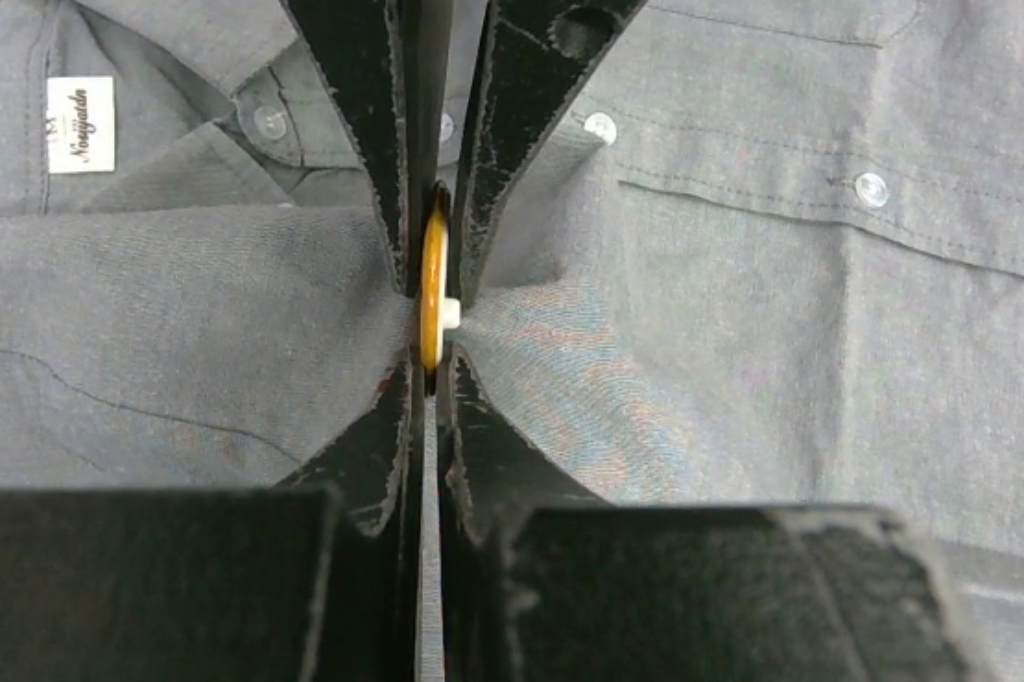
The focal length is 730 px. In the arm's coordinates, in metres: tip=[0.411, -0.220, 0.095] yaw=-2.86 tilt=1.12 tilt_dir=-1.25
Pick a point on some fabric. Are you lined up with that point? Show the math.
Fabric: pixel (714, 317)
Spot straight below the gripper: (463, 392)
Error right in the image: about 0.078 m
Error up in the image: about 0.022 m
Image right, in the arm's axes = (cos(yaw), sin(yaw)) = (cos(-2.86), sin(-2.86)) = (-0.961, -0.278)
Image up, in the arm's axes = (-sin(yaw), cos(yaw)) = (0.278, -0.961)
Move = error right * image right + error up * image up = 0.078 * (-0.961, -0.278) + 0.022 * (0.278, -0.961) = (-0.069, -0.043) m
Goal = tip + move = (0.411, -0.220) + (-0.069, -0.043) = (0.342, -0.263) m
Distance to move = sqrt((-0.069)^2 + (-0.043)^2) = 0.081 m
Lined up (within 0.02 m)? 0.081 >= 0.02, so no
